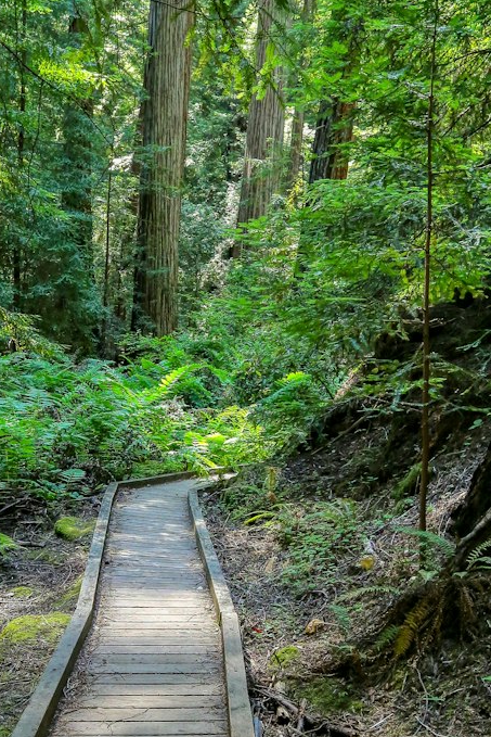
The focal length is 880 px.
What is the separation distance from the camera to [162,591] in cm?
706

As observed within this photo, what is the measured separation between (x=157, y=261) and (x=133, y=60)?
4.94 meters

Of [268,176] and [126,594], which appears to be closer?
[126,594]

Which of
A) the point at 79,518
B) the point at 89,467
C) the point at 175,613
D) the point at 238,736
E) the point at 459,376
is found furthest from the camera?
the point at 89,467

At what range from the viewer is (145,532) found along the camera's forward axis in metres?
8.85

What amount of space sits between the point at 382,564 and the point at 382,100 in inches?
121

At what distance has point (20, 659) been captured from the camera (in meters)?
5.41

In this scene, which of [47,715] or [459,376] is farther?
[459,376]

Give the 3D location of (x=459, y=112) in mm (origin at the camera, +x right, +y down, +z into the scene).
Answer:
(1496, -1792, 6911)

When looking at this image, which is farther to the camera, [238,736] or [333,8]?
[333,8]

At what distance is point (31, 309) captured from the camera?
55.3ft

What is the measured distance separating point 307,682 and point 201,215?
19.6m

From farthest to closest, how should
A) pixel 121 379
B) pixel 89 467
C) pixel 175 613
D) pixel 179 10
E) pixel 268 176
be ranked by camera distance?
pixel 268 176 → pixel 121 379 → pixel 89 467 → pixel 175 613 → pixel 179 10

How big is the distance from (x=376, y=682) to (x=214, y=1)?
3.47 m

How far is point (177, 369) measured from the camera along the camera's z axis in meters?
15.4

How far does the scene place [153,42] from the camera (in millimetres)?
18599

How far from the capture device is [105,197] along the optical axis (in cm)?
2002

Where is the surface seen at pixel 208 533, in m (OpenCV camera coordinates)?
(-0.37, 1.65, 8.66)

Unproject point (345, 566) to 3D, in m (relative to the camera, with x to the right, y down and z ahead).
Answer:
(0.76, 1.53, 6.76)

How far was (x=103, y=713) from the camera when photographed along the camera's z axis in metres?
4.70

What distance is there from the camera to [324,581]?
6.65 m

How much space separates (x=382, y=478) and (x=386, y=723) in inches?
166

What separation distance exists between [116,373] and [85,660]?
30.2ft
